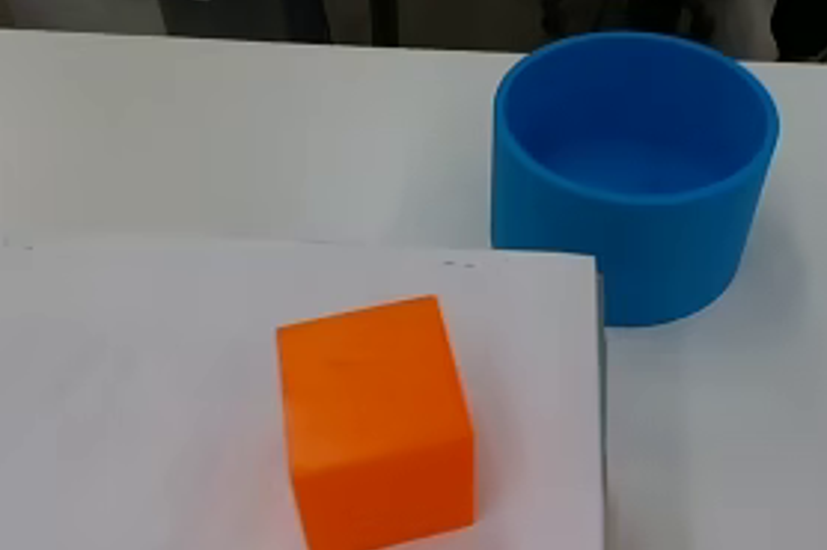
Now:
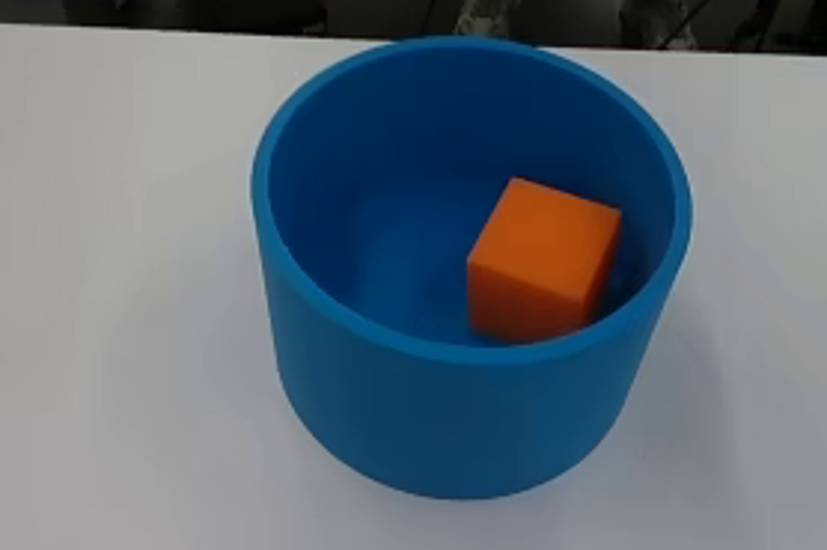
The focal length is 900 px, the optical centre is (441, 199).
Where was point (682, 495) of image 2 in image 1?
[774, 333]
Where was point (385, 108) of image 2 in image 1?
[571, 78]
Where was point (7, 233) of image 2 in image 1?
[318, 164]
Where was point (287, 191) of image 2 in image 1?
[510, 122]
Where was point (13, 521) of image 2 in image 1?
hidden
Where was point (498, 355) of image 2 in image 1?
[648, 197]
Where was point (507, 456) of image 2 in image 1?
[651, 285]
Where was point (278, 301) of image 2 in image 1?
[508, 178]
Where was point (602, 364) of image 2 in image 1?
[715, 216]
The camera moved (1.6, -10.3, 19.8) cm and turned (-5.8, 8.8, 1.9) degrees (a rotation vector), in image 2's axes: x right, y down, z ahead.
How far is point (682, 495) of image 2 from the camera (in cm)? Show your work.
Match in image 1: (774, 333)
Lens distortion: small
With the camera's turn undone = (774, 333) rotated by (5.8, -8.8, -1.9) degrees = (624, 229)
Shift in y = 229 - 495 = -266 px
Pixels from centre = 229 - 199 = 30 px
Depth = (focal length * move down - pixels from centre * move ahead) / shift = (900 * (-10.3) - 30 * 19.8) / (-266) = (-9270 - 594) / (-266) = -9864 / (-266) = 37.1 cm
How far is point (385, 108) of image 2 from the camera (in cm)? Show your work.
Match in image 1: (571, 78)
Lens distortion: small
With the camera's turn undone = (571, 78) rotated by (5.8, -8.8, -1.9) degrees = (427, -17)
Shift in y = -17 - 108 = -125 px
Pixels from centre = -17 - 199 = -216 px
Depth = (focal length * move down - pixels from centre * move ahead) / shift = (900 * (-10.3) - (-216) * 19.8) / (-125) = (-9270 - (-4276.8)) / (-125) = -4993.2 / (-125) = 39.9 cm
